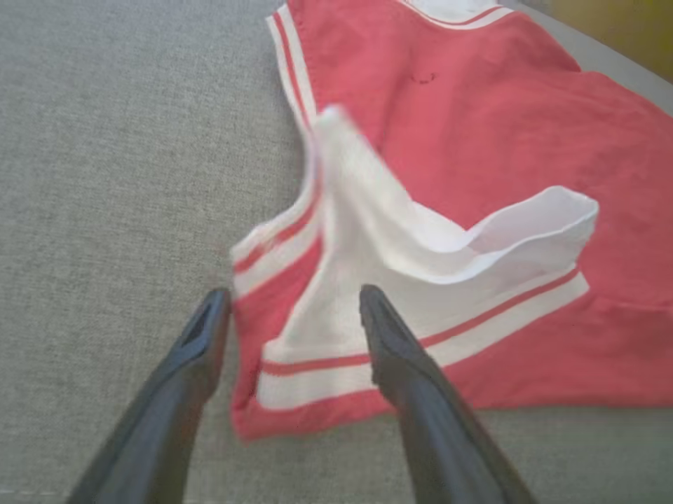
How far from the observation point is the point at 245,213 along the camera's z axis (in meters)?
0.139

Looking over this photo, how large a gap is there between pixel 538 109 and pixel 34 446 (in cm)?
31.1

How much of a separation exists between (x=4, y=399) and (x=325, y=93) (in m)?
0.180

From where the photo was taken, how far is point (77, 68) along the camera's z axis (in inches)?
5.32

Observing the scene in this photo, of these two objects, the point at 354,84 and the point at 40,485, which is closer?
the point at 40,485

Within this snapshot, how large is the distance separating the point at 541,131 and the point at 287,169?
177mm

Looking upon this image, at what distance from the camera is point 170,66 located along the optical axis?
15.3 centimetres

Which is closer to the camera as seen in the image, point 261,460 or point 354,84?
point 261,460

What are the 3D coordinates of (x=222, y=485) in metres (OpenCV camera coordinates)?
(-0.039, 0.082, 0.111)

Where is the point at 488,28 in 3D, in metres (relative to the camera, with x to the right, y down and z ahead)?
(0.103, -0.153, 0.249)

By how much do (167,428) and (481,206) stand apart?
0.174 metres

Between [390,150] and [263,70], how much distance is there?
0.249 feet

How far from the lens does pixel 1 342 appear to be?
0.309ft

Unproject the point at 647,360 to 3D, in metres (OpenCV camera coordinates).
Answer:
(0.157, 0.055, 0.184)

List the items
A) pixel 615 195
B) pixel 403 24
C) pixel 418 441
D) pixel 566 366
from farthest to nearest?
pixel 615 195, pixel 403 24, pixel 566 366, pixel 418 441

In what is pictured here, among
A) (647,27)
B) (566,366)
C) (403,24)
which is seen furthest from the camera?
(647,27)

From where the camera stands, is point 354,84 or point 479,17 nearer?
point 354,84

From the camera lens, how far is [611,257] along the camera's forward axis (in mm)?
213

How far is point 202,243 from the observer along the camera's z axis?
0.422ft

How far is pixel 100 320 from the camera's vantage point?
0.108m

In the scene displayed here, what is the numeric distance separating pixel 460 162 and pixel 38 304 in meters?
0.200

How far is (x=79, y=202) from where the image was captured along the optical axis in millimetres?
116

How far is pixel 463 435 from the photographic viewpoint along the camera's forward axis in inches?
2.51
